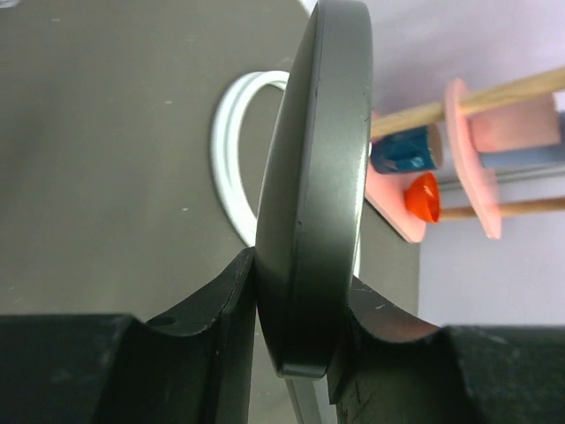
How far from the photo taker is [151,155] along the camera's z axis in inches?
12.46

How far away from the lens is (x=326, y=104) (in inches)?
2.94

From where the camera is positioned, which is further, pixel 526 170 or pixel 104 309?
pixel 526 170

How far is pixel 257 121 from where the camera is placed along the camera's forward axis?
44.0cm

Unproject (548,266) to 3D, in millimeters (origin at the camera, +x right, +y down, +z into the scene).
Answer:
(584, 119, 761)

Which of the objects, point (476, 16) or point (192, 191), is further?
point (476, 16)

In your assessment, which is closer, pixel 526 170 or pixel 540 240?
pixel 540 240

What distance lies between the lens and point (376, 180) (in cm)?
65.1

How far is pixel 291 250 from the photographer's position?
0.247 feet

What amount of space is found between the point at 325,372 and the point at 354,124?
2.37 inches

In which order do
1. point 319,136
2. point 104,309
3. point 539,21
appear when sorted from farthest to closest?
point 539,21
point 104,309
point 319,136

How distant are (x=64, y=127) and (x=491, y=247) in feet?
2.988

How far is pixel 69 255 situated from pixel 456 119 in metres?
0.496

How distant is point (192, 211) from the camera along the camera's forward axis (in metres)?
0.346

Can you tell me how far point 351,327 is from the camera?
7.4 centimetres

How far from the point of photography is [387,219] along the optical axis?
2.322ft

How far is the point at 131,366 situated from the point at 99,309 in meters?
0.273

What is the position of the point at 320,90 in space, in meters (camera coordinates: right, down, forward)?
(0.007, -0.027, 0.075)

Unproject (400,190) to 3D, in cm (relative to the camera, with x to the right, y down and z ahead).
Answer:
(24.5, -4.8, 74.3)

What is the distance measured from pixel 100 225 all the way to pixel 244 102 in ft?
0.677

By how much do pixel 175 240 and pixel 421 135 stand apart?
431 mm

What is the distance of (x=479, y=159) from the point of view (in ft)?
2.000

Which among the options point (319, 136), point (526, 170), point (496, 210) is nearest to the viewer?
point (319, 136)
